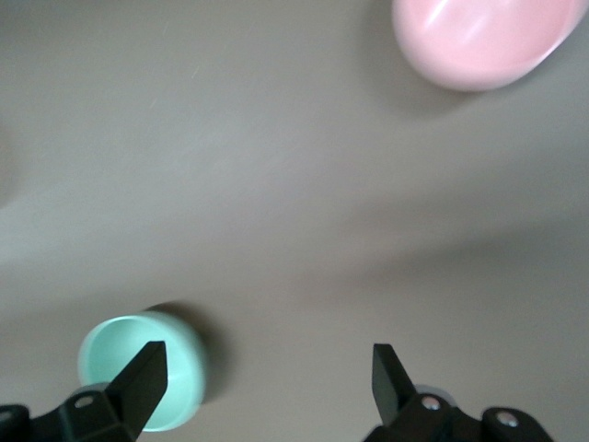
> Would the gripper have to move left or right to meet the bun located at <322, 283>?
Not in the image.
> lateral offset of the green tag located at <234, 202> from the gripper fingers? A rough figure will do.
Green tag not found.
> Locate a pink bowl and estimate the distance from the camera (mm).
<483, 39>, 322 millimeters
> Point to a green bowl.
<182, 379>
